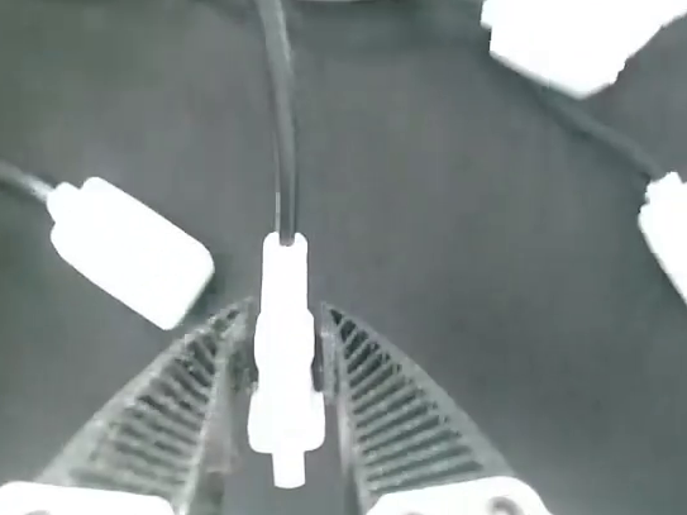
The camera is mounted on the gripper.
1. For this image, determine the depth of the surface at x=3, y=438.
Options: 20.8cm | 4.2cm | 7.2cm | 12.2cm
20.8cm
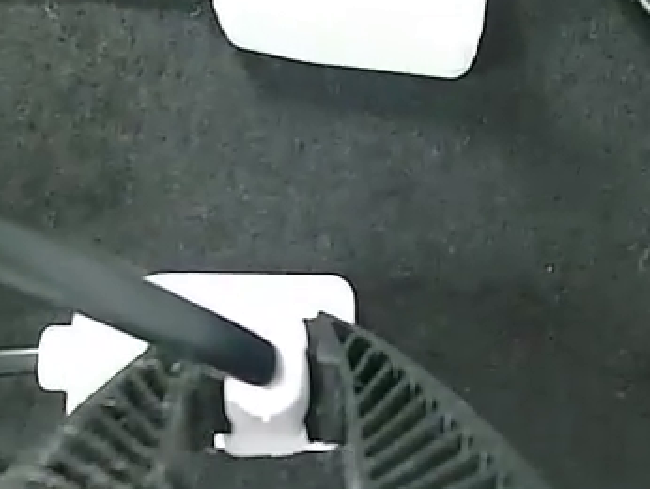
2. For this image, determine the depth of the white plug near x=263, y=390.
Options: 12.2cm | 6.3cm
12.2cm
